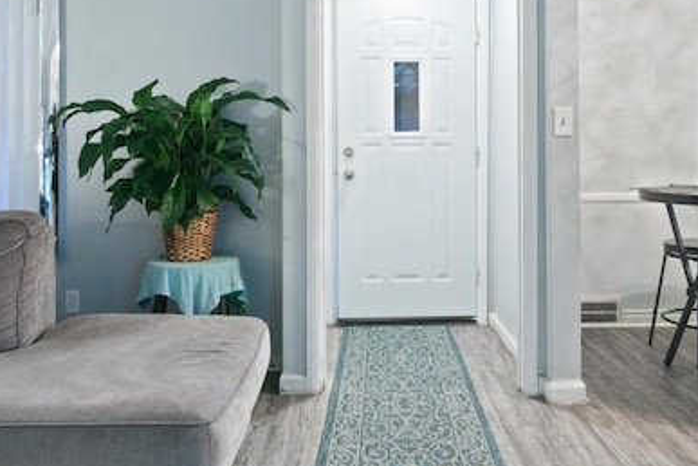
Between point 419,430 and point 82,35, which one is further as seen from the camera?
point 82,35

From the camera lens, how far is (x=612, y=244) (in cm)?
431

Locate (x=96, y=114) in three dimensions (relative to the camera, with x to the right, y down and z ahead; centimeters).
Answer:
(-122, -57, 341)

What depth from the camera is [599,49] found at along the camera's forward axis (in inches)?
166

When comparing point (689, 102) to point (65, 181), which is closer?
point (65, 181)

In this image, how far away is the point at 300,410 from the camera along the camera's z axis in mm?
2911

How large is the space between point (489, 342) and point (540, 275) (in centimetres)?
101

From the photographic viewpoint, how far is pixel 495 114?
4046 mm

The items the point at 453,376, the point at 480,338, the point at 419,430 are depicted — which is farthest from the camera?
the point at 480,338

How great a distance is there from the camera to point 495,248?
419 cm

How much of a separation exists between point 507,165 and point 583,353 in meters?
1.06

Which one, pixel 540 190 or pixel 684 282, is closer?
pixel 540 190

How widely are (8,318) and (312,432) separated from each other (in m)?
1.14

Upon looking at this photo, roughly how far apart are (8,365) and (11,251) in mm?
414

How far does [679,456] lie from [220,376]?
1.61 m

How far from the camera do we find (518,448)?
251 cm

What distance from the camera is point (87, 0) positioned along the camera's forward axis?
3.37 m

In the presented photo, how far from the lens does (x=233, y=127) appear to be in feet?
10.1

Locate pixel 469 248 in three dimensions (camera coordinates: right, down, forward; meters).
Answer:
(0.75, 0.09, 4.39)

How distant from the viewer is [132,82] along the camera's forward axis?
134 inches

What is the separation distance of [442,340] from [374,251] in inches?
28.4

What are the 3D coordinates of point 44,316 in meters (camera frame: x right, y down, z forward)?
(-0.98, 0.27, 2.31)

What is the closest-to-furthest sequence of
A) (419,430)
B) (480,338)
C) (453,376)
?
(419,430) → (453,376) → (480,338)
